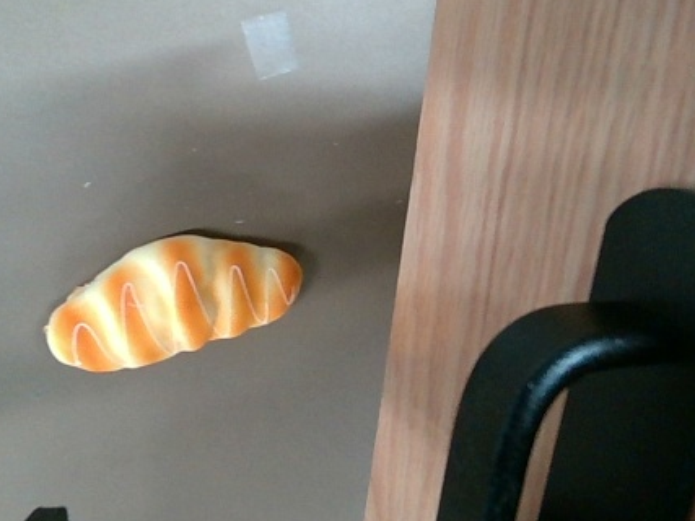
Question: How wide should I open the fingers to get around the glazed bread roll at (174,303)? In cm, please. Digits only.
Answer: 5.9

Question: Length of the glazed bread roll at (174,303)? In cm, please. Digits only.
Answer: 13.6

Question: Is the glazed bread roll at (174,303) or the handle at (537,420) the nearer one?
Answer: handle

